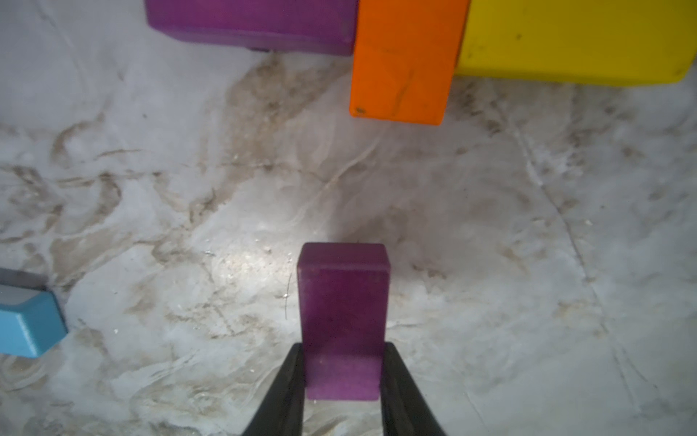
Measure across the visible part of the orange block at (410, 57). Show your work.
Actual size ≈ 2.8 cm
Edge pixels: (354, 52), (455, 62)
Size in the image = √((455 - 354)² + (62 - 52)²) = 101 px
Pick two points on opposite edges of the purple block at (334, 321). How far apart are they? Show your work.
Actual size ≈ 2.8 cm
Edge pixels: (300, 321), (385, 322)
Size in the image = √((385 - 300)² + (322 - 321)²) = 85 px
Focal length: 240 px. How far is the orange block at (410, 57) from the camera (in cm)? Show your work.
Depth = focal length × actual size / size in the image = 240 × 2.8 / 101 = 6.7 cm
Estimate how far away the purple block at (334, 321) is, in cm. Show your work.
Depth = focal length × actual size / size in the image = 240 × 2.8 / 85 = 7.9 cm
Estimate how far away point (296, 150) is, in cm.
9.3
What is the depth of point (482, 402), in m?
0.133
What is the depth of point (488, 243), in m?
0.101
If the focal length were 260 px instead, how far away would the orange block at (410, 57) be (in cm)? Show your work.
Depth = focal length × actual size / size in the image = 260 × 2.8 / 101 = 7.2 cm
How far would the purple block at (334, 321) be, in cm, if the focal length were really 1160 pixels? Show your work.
Depth = focal length × actual size / size in the image = 1160 × 2.8 / 85 = 38.2 cm
